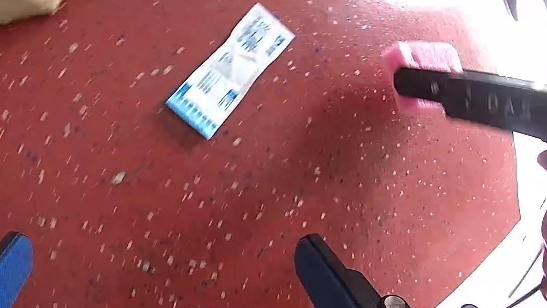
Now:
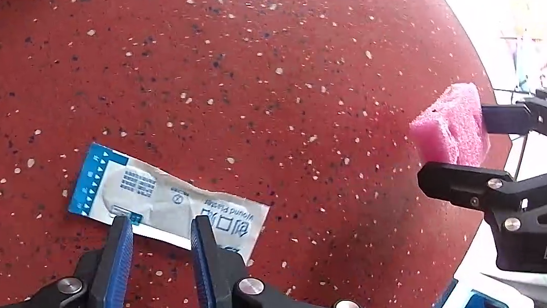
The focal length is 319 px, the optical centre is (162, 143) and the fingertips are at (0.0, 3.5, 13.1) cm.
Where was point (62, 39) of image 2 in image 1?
out of view
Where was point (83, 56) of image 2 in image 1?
[228, 10]
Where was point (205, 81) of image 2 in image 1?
[307, 59]
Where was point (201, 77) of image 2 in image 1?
[304, 55]
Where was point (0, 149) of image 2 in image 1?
[146, 52]
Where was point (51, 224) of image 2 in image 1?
[168, 119]
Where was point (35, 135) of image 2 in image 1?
[178, 50]
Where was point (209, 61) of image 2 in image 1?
[312, 47]
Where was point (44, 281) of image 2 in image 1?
[143, 162]
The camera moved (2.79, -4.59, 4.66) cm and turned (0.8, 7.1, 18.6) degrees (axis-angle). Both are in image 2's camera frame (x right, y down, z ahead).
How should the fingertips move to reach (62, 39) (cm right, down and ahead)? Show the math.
Same point in image 1: out of view, so can't triangulate
Depth ≈ 14.5 cm
Right of the camera ≈ -4.9 cm
Down from the camera ≈ -5.1 cm
Offset = (right, down, depth) − fingertips = (-4.9, -5.1, 14.5) − (0.0, 3.5, 13.1) = (-4.9, -8.6, 1.4) cm
Would the fingertips close on that exact spot? no
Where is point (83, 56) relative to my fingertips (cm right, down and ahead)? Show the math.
Same point in image 1: (228, 10)
Lens distortion: too large to triangulate
Depth ≈ 14.6 cm
Right of the camera ≈ -3.8 cm
Down from the camera ≈ -4.2 cm
Offset = (right, down, depth) − fingertips = (-3.8, -4.2, 14.6) − (0.0, 3.5, 13.1) = (-3.8, -7.7, 1.5) cm
Would the fingertips close on that exact spot? no
